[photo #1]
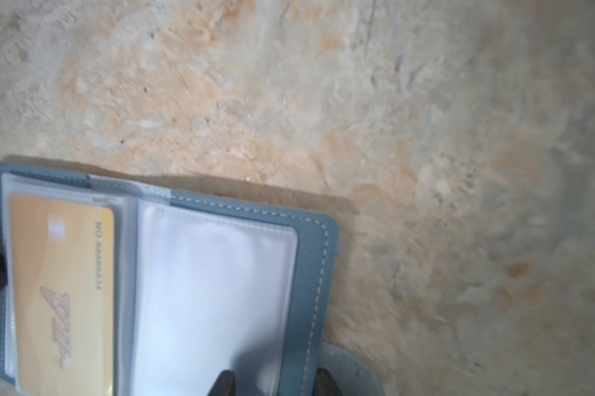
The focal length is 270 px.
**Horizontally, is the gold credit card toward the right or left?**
Left

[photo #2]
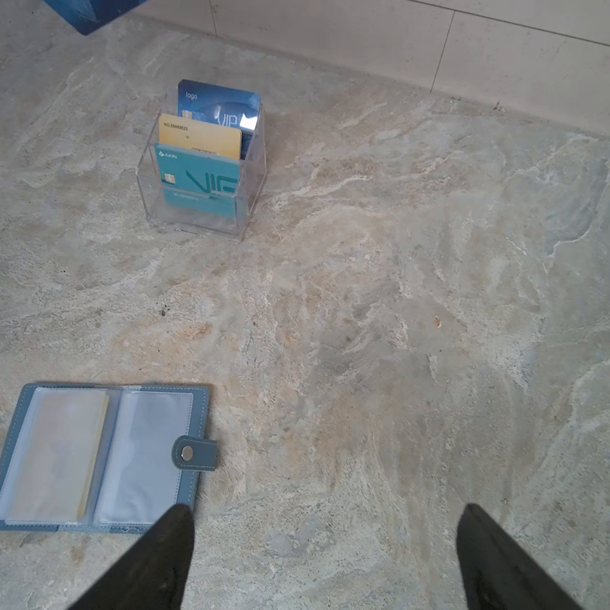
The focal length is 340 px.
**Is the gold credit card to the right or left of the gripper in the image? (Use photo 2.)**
Left

